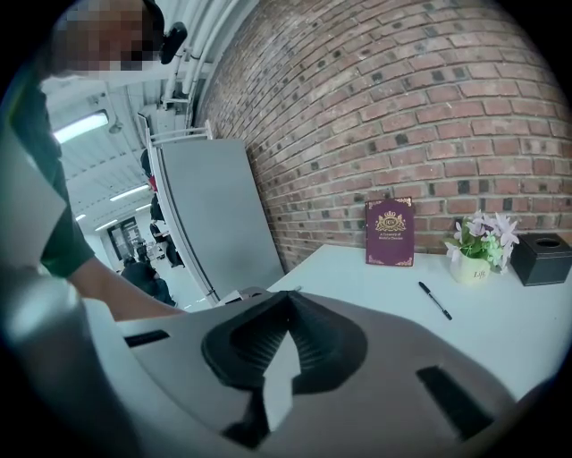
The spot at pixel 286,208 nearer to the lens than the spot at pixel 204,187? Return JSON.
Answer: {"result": false}
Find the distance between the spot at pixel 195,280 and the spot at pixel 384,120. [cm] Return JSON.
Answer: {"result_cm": 108.1}
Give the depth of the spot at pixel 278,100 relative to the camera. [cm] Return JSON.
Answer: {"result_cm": 56.1}
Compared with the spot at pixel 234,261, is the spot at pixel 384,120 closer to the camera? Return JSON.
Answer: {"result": true}
